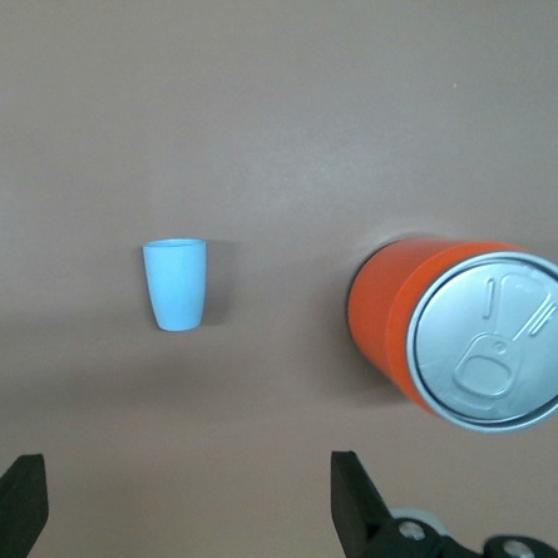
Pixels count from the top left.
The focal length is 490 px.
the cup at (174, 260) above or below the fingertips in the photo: Above
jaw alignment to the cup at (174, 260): Left: 4.0 cm, up: 4.0 cm
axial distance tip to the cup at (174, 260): 41.4 cm
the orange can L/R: Right
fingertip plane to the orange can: 26.0 cm
